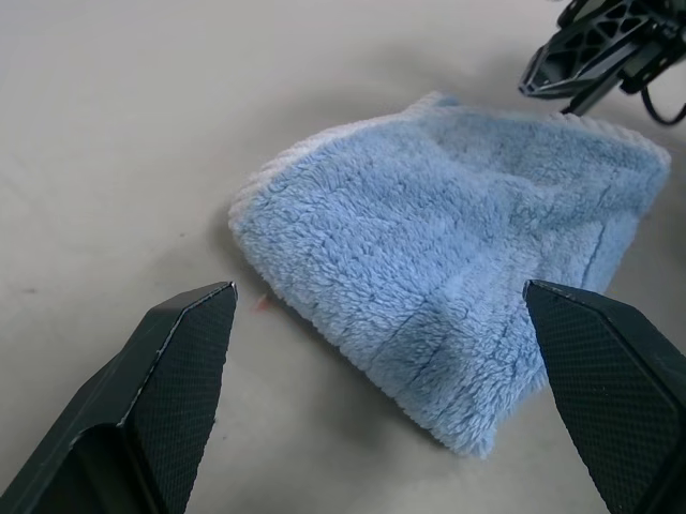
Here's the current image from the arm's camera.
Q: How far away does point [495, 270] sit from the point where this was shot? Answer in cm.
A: 13.8 cm
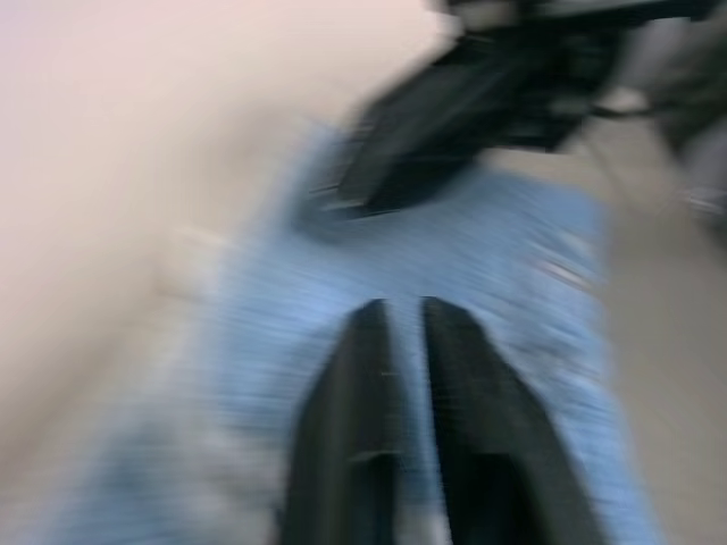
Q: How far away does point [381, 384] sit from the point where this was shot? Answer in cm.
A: 6.6 cm
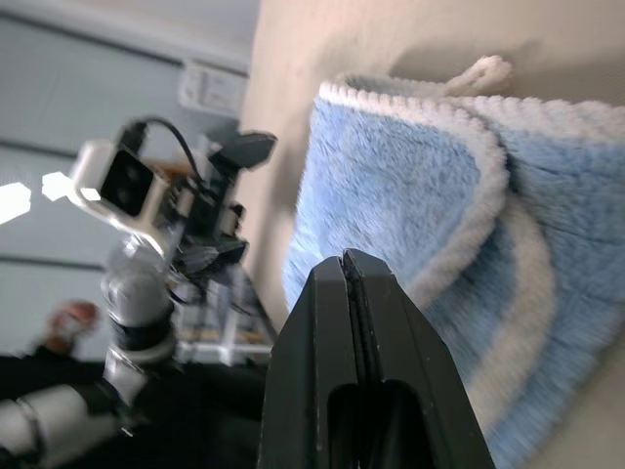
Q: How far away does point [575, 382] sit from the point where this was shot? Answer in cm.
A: 9.0 cm
